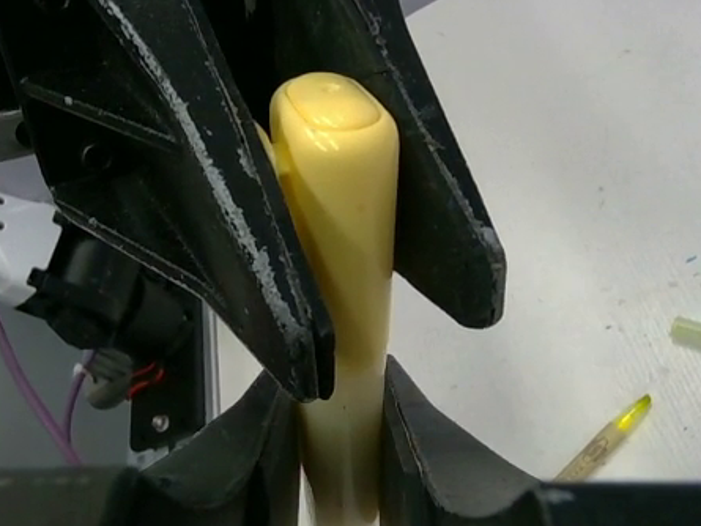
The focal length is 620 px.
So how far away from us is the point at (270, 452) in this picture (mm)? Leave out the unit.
85

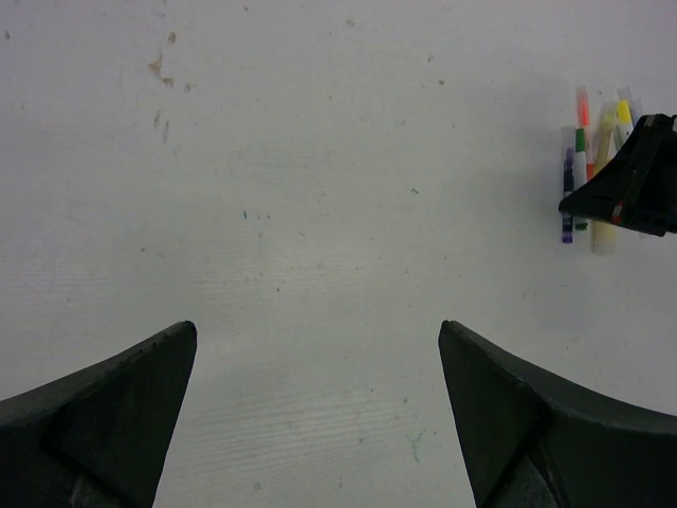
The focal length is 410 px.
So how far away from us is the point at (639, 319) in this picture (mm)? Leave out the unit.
482

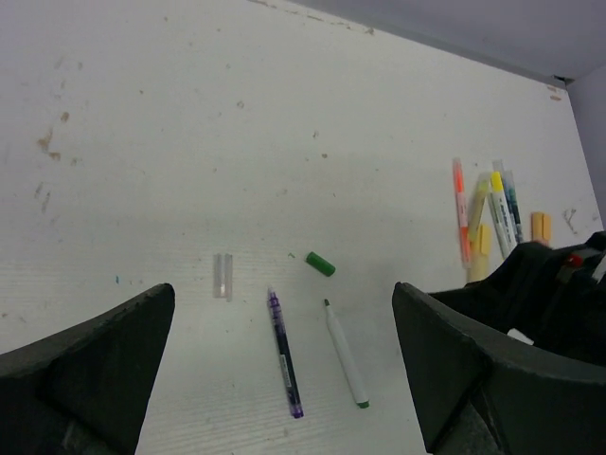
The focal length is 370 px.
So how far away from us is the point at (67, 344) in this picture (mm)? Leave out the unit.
86

